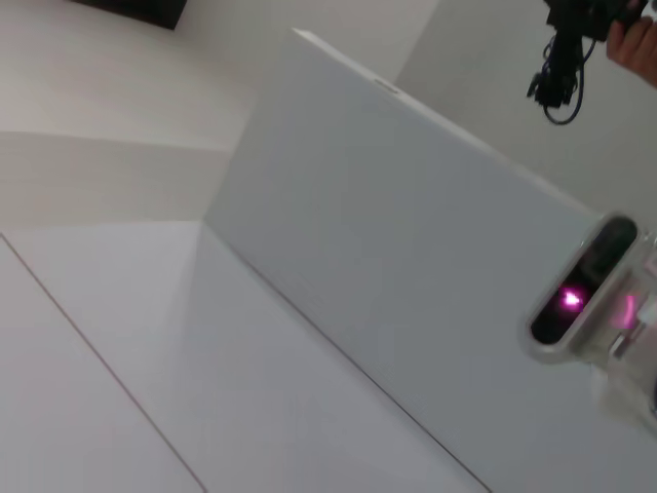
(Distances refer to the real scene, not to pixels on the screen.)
Please compute the straight-line distance between the point at <184, 36> and the point at <432, 213>.
It's about 1588 millimetres.
Please compute the straight-line distance between the point at <439, 76> and the point at <449, 342>.
It's about 931 millimetres.
Please compute the straight-line distance between the point at <472, 452> and the point at <309, 217>.
It's about 409 millimetres.
Nearer to camera: the point at <309, 217>, or the point at <439, 76>?
Going with the point at <309, 217>.
Of the point at <184, 36> and the point at <449, 342>, which is a longer way from the camera?
The point at <184, 36> is deeper.
Could you figure out which of the point at <432, 213> and the point at <269, 38> is farther away?
The point at <269, 38>, it's more distant.
